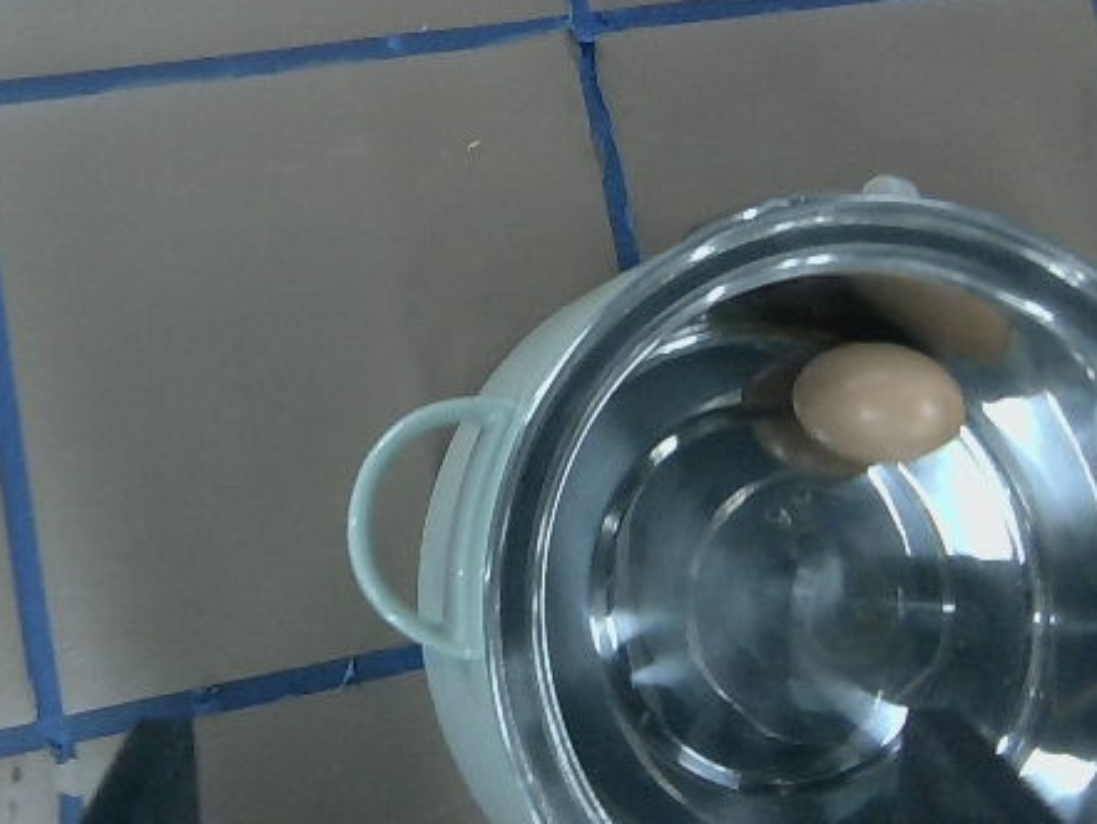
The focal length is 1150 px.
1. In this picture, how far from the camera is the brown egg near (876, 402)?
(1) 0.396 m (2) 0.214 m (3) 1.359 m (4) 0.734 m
(1) 0.396 m
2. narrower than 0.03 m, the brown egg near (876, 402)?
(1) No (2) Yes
(1) No
